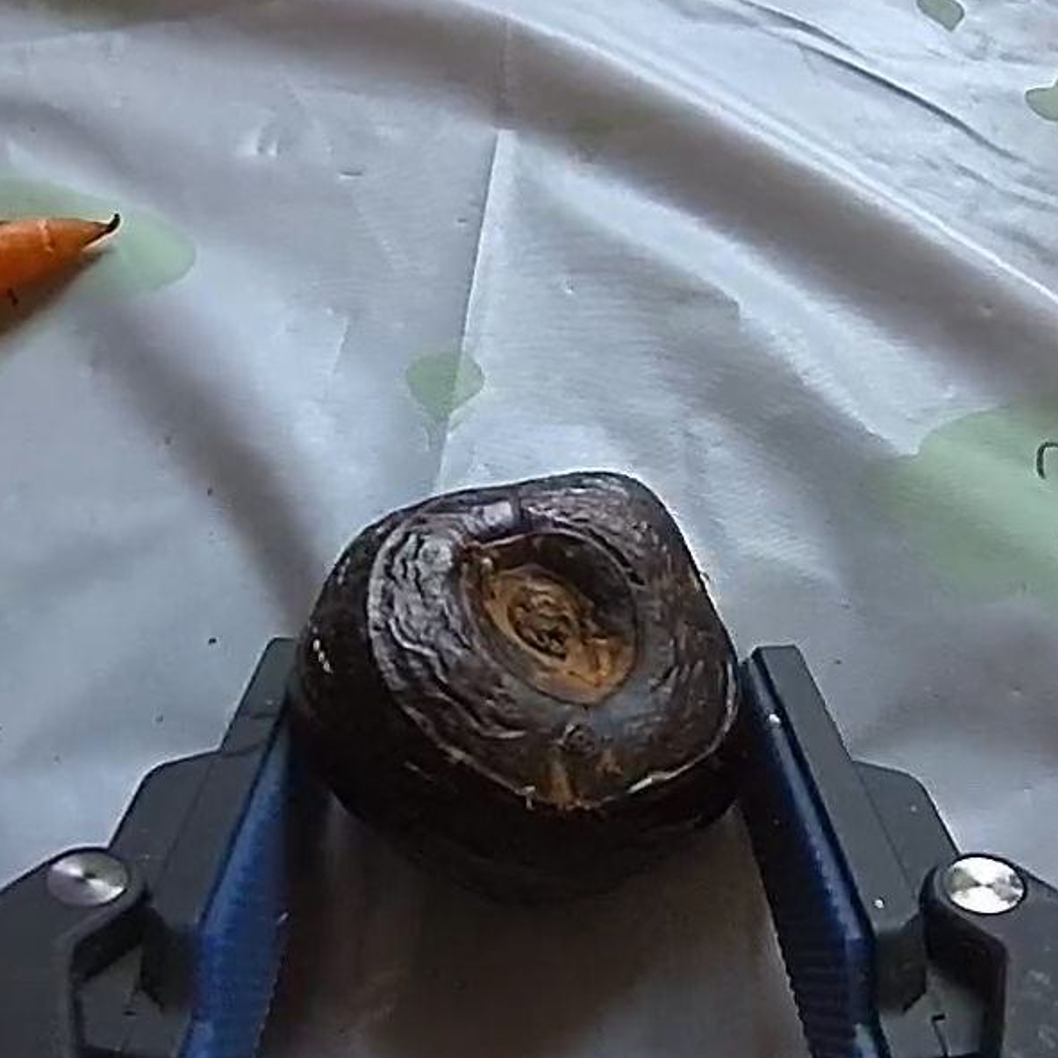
teleop here, will the dark round tuber seen at (512,695) fit between the pads at 7.1 centimetres open?
Yes
